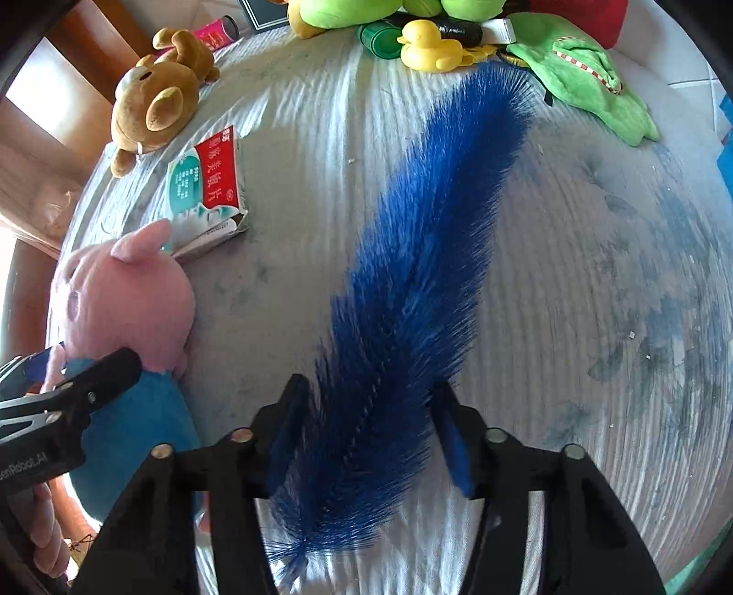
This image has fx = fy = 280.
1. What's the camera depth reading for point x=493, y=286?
13.7 centimeters
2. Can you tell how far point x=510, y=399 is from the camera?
12.3 centimeters
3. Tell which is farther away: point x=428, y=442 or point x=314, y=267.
point x=314, y=267
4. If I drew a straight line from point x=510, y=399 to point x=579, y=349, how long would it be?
5.1 centimeters
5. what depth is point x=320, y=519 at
10.4 centimeters
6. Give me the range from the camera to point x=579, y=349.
12.1 centimeters
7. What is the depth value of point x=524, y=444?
11.7 centimeters
